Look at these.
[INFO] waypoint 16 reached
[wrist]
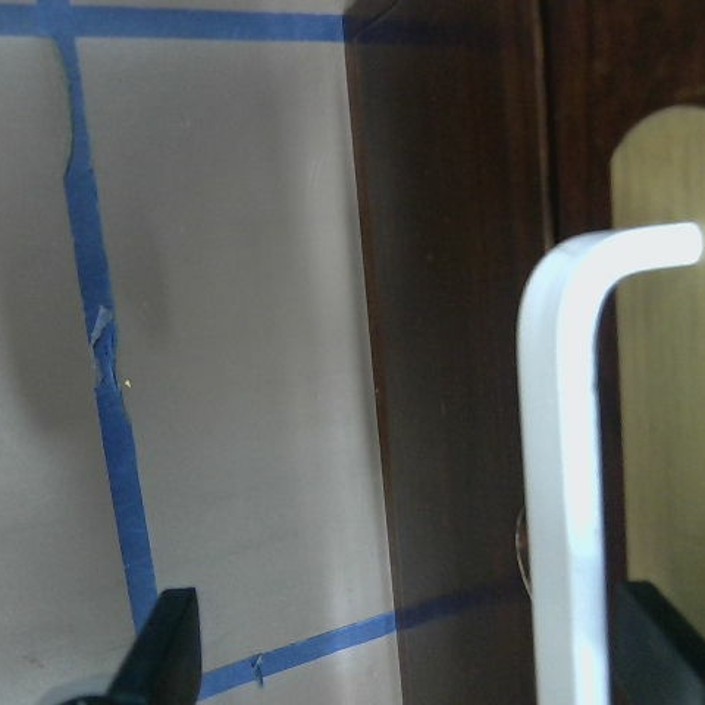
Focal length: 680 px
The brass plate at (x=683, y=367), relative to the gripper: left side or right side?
right
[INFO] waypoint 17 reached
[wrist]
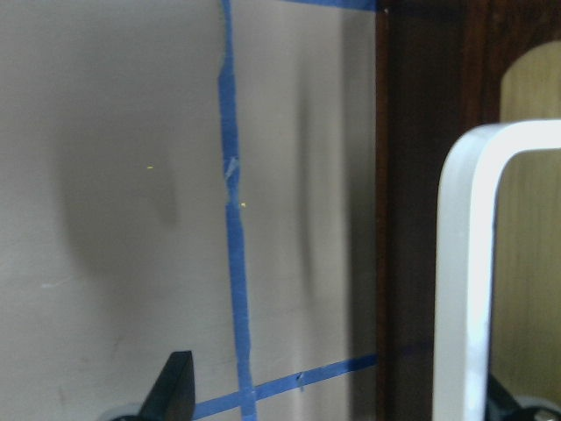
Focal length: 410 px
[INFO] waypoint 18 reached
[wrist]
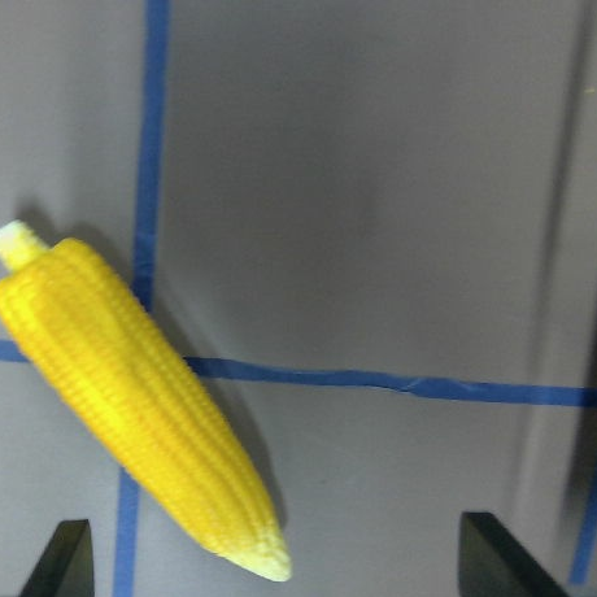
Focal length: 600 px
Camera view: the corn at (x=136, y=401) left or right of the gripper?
left
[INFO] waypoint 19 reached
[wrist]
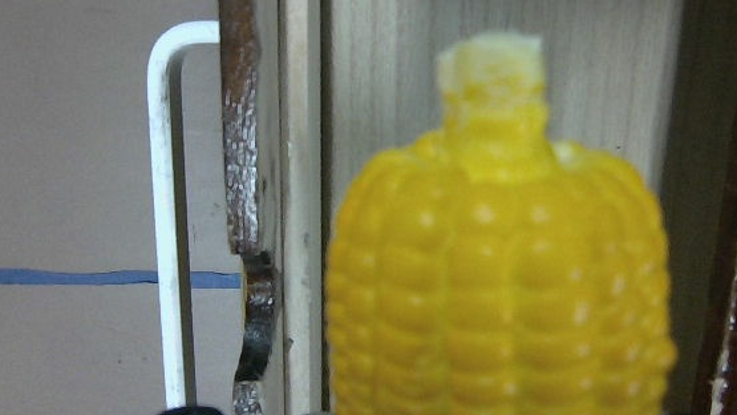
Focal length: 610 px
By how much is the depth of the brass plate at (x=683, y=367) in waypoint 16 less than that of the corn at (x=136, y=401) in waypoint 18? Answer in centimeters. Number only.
12.3
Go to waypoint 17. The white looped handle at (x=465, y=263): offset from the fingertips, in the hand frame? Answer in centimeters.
5.0 right, then 4.2 up, then 1.7 back
